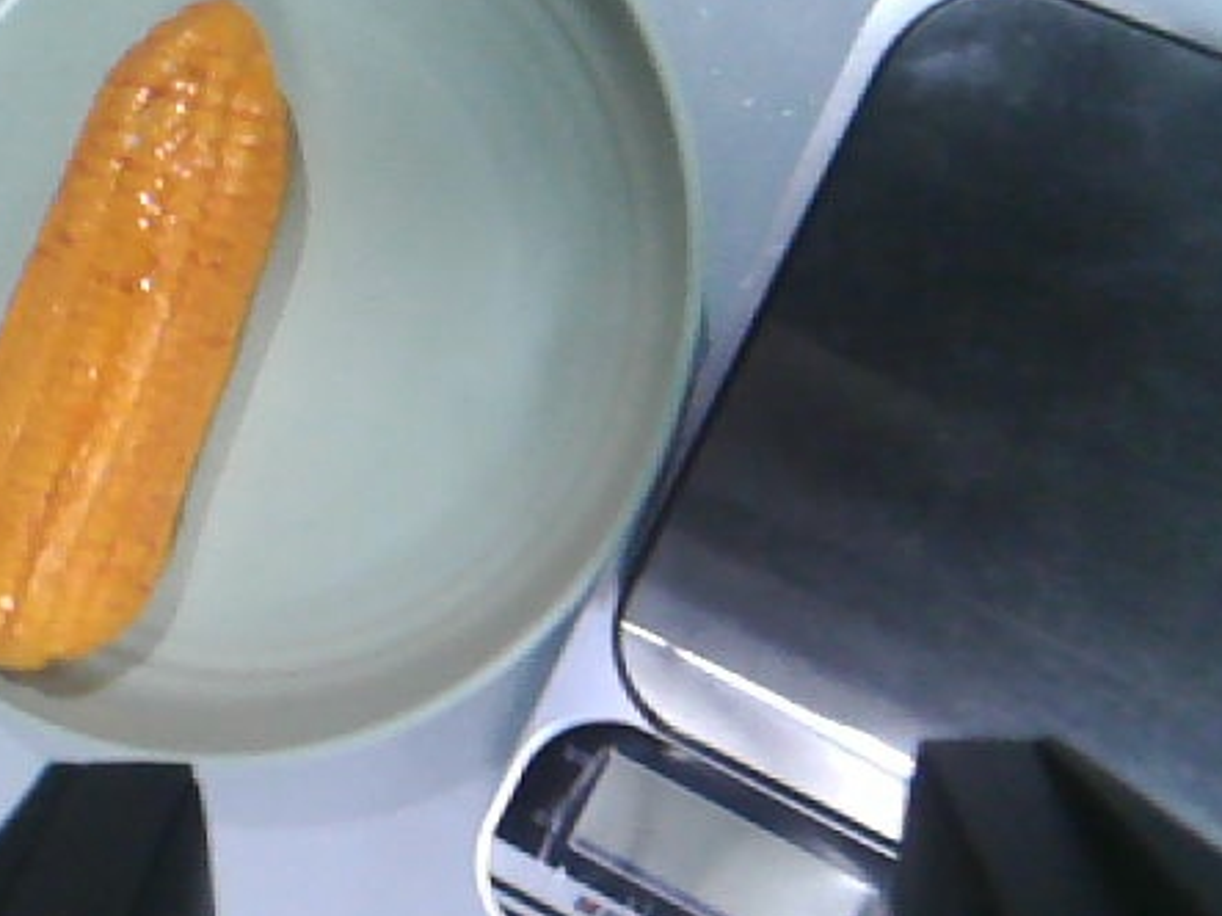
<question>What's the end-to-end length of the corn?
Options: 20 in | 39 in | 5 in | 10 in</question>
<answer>5 in</answer>
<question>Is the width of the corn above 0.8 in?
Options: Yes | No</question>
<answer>Yes</answer>
